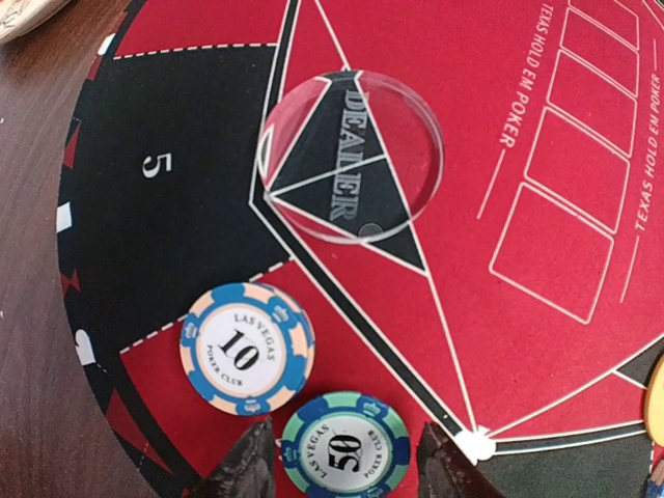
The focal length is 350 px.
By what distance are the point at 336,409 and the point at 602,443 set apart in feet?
0.352

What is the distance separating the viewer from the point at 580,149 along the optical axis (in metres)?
0.111

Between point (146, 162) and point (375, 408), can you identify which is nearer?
point (375, 408)

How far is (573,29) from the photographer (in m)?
0.117

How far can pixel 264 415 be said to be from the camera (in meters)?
0.106

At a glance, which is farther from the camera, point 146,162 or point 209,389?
point 146,162

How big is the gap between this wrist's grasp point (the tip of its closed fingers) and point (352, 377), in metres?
0.021

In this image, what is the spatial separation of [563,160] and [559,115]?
0.020 meters

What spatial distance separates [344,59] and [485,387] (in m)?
0.129

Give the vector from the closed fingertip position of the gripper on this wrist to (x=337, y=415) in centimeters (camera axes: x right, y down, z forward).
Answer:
(-0.2, -0.7, 0.3)

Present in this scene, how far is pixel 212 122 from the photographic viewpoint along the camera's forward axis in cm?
12.0

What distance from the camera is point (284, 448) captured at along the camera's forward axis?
9.5cm

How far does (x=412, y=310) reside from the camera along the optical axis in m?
0.108

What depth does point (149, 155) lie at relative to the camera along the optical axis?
120 millimetres

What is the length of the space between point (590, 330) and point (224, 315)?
125mm

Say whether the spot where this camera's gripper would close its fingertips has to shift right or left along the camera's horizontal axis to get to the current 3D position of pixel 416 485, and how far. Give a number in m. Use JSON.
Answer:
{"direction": "right", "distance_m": 0.025}

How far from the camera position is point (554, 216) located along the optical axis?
0.356 ft

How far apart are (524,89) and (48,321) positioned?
0.744 feet

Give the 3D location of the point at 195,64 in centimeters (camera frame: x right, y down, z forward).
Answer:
(-6.2, -8.3, 12.4)

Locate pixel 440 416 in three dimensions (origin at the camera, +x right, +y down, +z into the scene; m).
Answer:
(0.032, 0.052, 0.104)

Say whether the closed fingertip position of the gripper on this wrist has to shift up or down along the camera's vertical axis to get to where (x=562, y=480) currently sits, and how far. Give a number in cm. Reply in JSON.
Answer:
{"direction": "down", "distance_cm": 3.2}

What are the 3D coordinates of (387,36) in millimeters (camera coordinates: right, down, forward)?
(18, -89, 120)

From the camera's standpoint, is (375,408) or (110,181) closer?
(375,408)

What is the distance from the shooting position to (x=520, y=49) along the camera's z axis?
0.117m

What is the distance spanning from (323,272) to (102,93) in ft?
0.450
